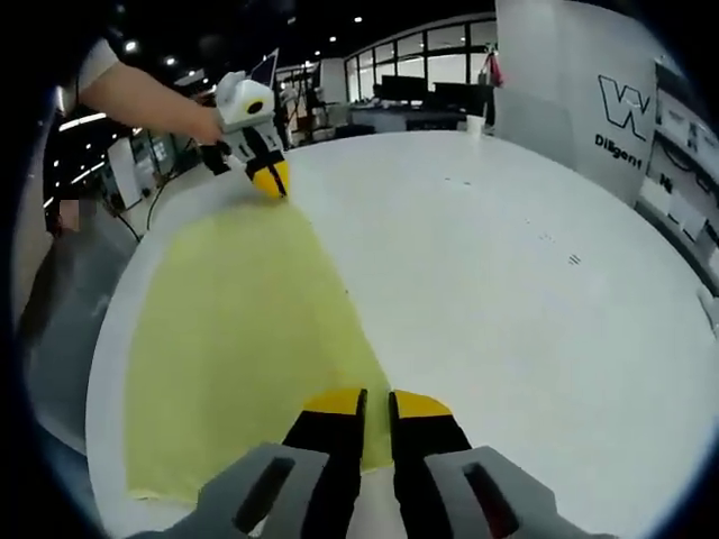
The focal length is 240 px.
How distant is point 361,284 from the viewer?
18.3cm

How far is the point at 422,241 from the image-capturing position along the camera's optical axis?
222 millimetres

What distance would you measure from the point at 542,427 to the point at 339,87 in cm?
679.9

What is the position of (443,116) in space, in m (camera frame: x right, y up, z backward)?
(0.673, 1.576, -1.792)

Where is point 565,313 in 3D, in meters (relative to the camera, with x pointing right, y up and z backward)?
(0.161, -0.027, -0.148)

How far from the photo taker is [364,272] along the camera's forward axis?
19.3 cm

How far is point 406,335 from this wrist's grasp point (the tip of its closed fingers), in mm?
32

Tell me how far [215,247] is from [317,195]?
0.158m

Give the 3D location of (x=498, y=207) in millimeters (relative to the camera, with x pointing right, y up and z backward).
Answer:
(168, 99, -275)

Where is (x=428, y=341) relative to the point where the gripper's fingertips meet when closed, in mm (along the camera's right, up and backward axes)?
(24, 17, -18)

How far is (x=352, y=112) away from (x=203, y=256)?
294.4cm

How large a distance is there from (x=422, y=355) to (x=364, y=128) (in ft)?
8.844

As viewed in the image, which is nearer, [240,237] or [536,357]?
[536,357]

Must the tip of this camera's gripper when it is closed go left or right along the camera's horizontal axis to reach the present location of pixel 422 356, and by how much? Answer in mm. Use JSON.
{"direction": "right", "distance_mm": 19}

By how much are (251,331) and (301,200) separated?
218mm

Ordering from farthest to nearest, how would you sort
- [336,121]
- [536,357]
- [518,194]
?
[336,121] > [518,194] > [536,357]

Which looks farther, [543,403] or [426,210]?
[426,210]

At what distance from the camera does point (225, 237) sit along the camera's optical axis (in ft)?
0.821

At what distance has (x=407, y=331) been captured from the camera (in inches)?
5.96

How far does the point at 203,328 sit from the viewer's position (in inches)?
6.13

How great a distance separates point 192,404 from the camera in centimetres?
10.9

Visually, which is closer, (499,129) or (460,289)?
(460,289)

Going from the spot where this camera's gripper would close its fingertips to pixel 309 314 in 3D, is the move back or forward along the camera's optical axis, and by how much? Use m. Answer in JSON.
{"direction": "forward", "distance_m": 0.033}

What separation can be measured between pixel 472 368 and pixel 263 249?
21.3 cm

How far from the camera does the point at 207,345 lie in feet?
0.473

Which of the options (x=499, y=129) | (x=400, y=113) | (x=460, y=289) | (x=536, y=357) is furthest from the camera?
(x=400, y=113)

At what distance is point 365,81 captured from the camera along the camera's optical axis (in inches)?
166.61
